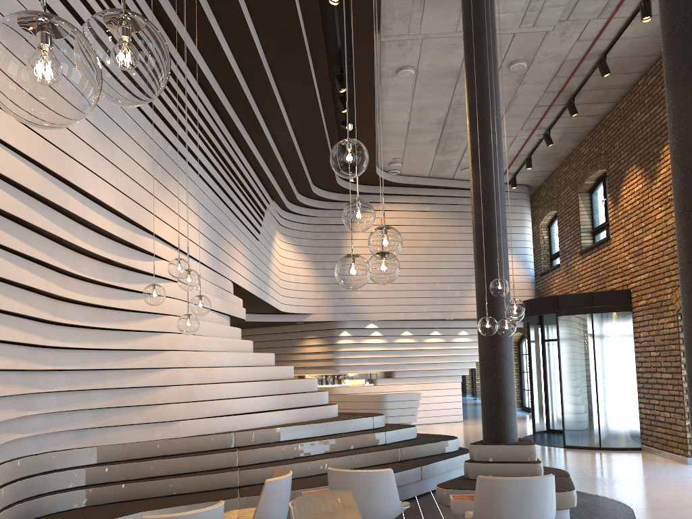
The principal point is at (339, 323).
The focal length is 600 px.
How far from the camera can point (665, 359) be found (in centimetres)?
924

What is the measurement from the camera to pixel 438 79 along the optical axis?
958 cm

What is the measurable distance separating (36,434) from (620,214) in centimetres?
991

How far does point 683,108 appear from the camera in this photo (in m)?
2.23

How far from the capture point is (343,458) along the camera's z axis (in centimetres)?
689

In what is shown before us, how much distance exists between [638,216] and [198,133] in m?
7.27

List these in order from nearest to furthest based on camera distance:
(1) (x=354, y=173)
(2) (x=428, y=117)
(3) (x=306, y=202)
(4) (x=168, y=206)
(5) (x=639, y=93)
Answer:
(1) (x=354, y=173)
(4) (x=168, y=206)
(5) (x=639, y=93)
(2) (x=428, y=117)
(3) (x=306, y=202)

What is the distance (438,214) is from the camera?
1489 centimetres

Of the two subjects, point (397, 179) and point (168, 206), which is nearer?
point (168, 206)

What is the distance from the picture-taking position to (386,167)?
13.8 m

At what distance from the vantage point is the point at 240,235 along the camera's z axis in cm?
933

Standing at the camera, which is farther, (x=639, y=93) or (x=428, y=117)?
(x=428, y=117)

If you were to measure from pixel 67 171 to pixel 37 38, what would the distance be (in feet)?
11.6

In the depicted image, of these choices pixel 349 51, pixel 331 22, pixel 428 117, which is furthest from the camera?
pixel 428 117

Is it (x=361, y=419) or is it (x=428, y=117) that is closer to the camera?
(x=361, y=419)

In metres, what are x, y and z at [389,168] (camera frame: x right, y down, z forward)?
(1.17, -3.60, 13.80)

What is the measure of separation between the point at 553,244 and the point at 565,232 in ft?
6.21

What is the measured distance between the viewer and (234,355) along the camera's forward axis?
713cm

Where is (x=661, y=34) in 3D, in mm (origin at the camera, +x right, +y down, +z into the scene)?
(1282, -1148, 2366)

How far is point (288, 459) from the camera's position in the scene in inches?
266

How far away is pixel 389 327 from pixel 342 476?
1027 centimetres

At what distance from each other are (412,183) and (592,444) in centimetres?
727

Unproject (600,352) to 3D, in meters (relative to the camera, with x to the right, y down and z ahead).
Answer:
(4.58, 0.50, 10.44)
